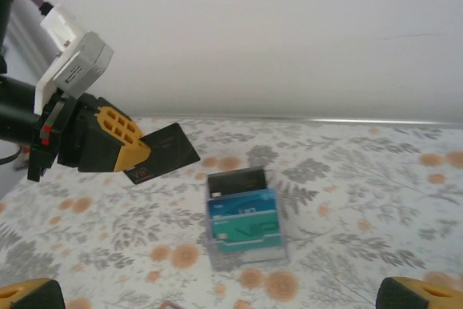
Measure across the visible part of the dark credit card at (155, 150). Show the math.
Actual size ≈ 4.8 cm
Edges: (149, 133), (165, 173)
Size in the image = √((165 - 149)² + (173 - 133)²) = 43 px
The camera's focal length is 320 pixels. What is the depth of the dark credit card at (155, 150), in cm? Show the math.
Distance = focal length × actual size / size in the image = 320 × 4.8 / 43 = 35.7 cm
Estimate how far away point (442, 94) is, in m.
0.541
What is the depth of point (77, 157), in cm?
30.4
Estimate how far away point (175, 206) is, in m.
0.542
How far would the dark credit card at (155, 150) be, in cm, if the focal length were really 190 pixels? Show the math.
Distance = focal length × actual size / size in the image = 190 × 4.8 / 43 = 21.2 cm
